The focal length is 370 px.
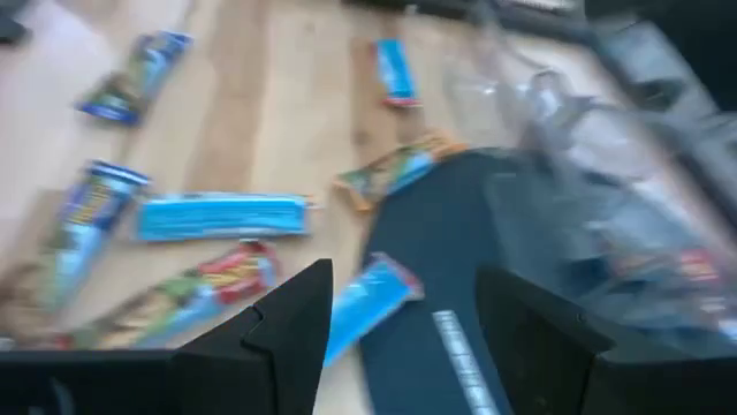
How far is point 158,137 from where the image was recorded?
30.6 centimetres

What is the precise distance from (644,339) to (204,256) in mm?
247

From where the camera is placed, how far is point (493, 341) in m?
0.094

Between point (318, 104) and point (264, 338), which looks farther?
point (318, 104)

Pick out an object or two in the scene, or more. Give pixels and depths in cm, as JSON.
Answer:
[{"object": "blue bar", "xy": [369, 293], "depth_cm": 23.9}]

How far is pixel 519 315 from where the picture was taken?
0.080m

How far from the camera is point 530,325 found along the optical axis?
0.251 ft

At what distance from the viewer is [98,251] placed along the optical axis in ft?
0.772

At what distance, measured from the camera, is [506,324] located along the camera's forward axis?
0.286 ft

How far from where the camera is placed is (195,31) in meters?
0.408

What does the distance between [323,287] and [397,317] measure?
0.584 ft

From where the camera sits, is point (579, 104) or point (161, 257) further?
point (579, 104)

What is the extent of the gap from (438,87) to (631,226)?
25.2 cm

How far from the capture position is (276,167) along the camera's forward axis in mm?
314

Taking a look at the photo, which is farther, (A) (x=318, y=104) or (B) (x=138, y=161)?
(A) (x=318, y=104)

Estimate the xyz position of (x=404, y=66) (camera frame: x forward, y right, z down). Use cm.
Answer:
(42.1, 3.8, -16.1)

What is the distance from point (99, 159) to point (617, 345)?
0.335 metres

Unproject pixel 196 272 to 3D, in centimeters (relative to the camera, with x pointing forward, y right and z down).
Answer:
(22.8, -10.7, 3.9)
